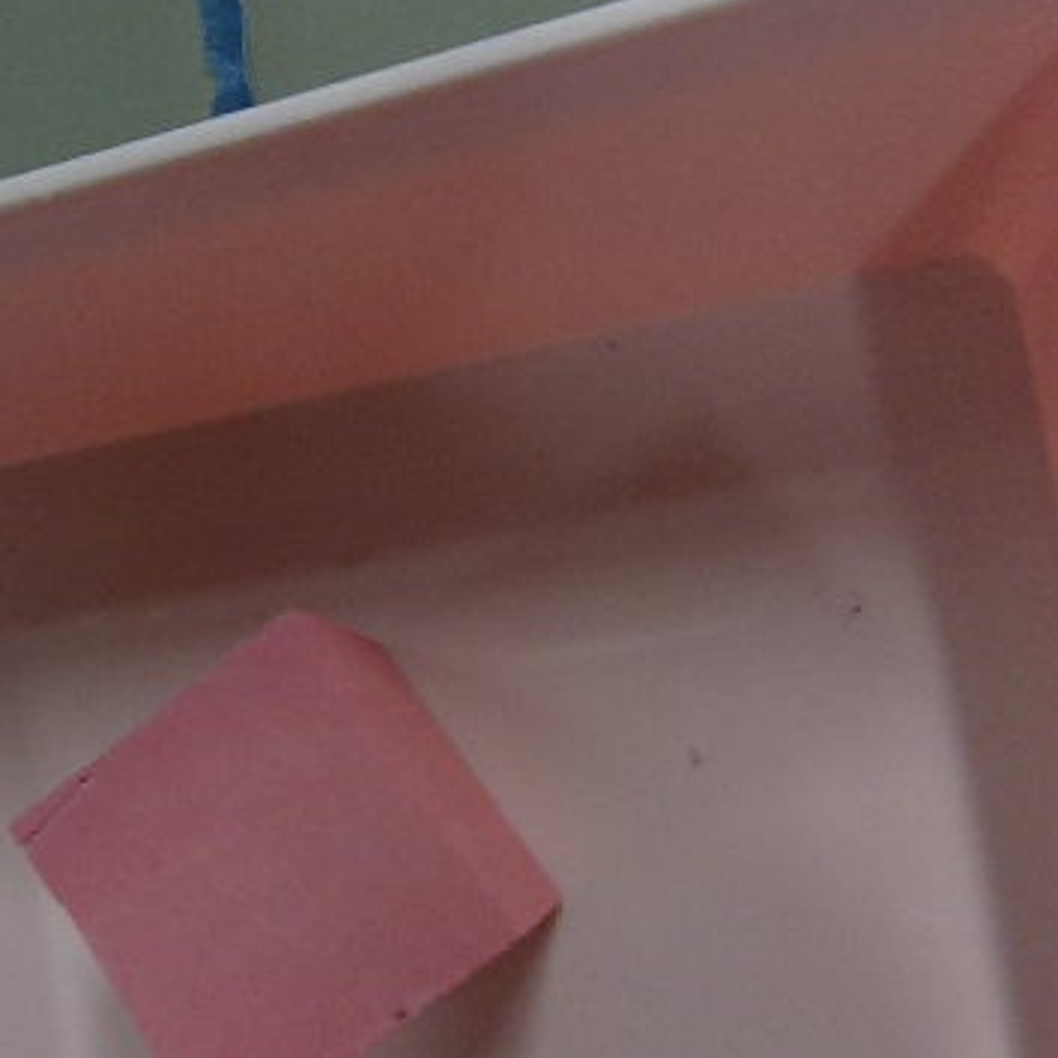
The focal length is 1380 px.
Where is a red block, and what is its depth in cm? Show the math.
Location: (285, 868)
Edges: (162, 708), (390, 1026)
Span in the image = √((390 − 162)² + (1026 − 708)²) = 391 px
True span ≈ 6.1 cm
Depth = focal length × true span / span in the image = 1380 × 6.1 / 391 = 21.5 cm
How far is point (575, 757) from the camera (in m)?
0.265
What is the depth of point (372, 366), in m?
0.273
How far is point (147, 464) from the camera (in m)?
0.296
